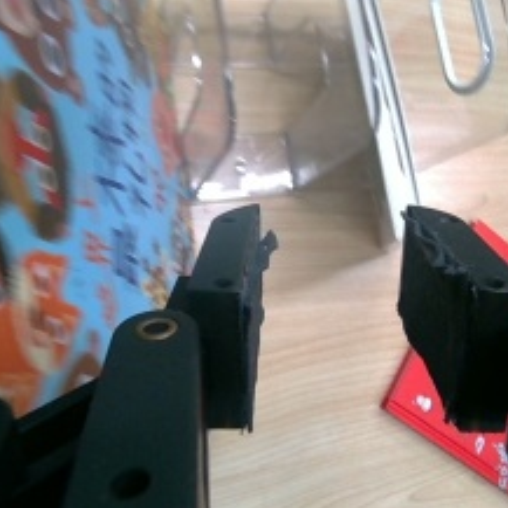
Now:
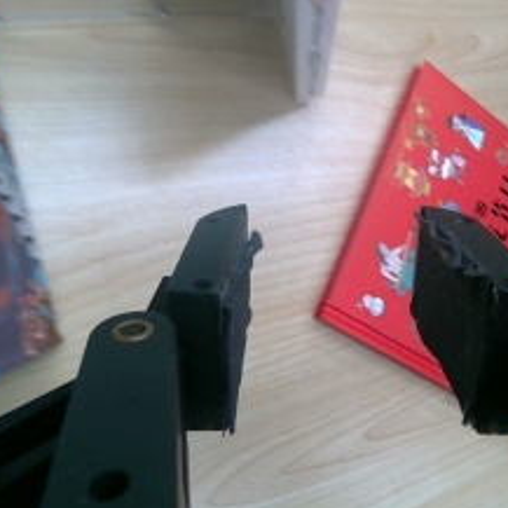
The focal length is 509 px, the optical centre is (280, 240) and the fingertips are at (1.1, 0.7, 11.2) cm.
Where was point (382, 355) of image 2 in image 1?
[427, 440]
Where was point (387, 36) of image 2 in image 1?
[452, 198]
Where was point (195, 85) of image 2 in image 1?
[313, 239]
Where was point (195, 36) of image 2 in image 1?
[316, 204]
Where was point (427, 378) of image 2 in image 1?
[460, 460]
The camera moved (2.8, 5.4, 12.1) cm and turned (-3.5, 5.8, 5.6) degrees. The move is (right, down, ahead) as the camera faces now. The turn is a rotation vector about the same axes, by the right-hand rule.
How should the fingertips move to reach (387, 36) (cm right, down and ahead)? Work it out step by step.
Match in image 1: (452, 198)
Lens distortion: small
Without the rotation = (452, 198) rotated by (3.5, -5.8, -5.6) degrees = (391, 154)
Parallax in y = 154 - 36 = 118 px
Pixels from centre = 154 - 240 = -86 px
Depth = (focal length × move down - pixels from centre × move ahead) / parallax = (509 × 5.4 - (-86) × 12.1) / 118 = (2748.6 - (-1040.6)) / 118 = 3789.2 / 118 = 32.1 cm
Right of the camera = (x - centre x) × depth / focal length = (387 - 280) × 32.1 / 509 = 6.7 cm
Down from the camera = (y - centre y) × depth / focal length = (36 - 240) × 32.1 / 509 = -12.9 cm
Offset = (right, down, depth) - fingertips = (6.7, -12.9, 32.1) - (1.1, 0.7, 11.2) = (5.6, -13.6, 20.9) cm
Would the fingertips close on that exact spot? no
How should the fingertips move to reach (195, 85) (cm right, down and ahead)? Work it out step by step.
Match in image 1: (313, 239)
Lens distortion: small
Without the rotation = (313, 239) rotated by (3.5, -5.8, -5.6) degrees = (260, 207)
Parallax in y = 207 - 85 = 122 px
Pixels from centre = 207 - 240 = -33 px
Depth = (focal length × move down - pixels from centre × move ahead) / parallax = (509 × 5.4 - (-33) × 12.1) / 122 = (2748.6 - (-399.3)) / 122 = 3147.9 / 122 = 25.8 cm
Right of the camera = (x - centre x) × depth / focal length = (195 - 280) × 25.8 / 509 = -4.3 cm
Down from the camera = (y - centre y) × depth / focal length = (85 - 240) × 25.8 / 509 = -7.9 cm
Offset = (right, down, depth) - fingertips = (-4.3, -7.9, 25.8) - (1.1, 0.7, 11.2) = (-5.4, -8.6, 14.6) cm
Would the fingertips close on that exact spot? no
